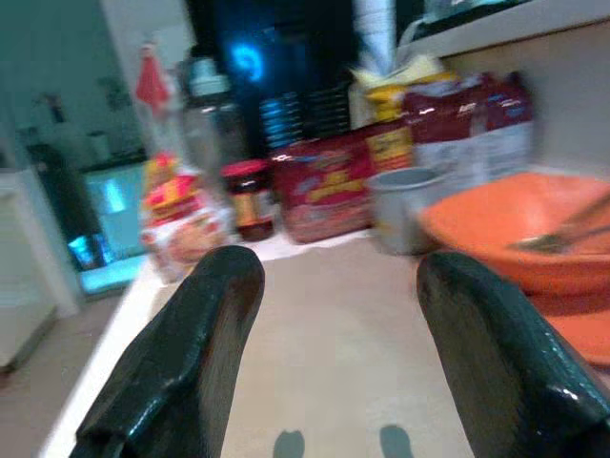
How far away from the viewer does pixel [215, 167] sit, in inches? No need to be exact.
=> It's about 23 inches away.
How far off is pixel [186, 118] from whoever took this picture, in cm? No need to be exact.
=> Maybe 56 centimeters.
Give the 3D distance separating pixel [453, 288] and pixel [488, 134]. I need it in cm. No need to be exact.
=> Estimated: 49 centimeters.
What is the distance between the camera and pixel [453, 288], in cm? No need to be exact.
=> About 8 centimeters from the camera.
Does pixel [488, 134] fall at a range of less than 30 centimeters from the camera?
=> no
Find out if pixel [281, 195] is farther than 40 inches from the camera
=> no
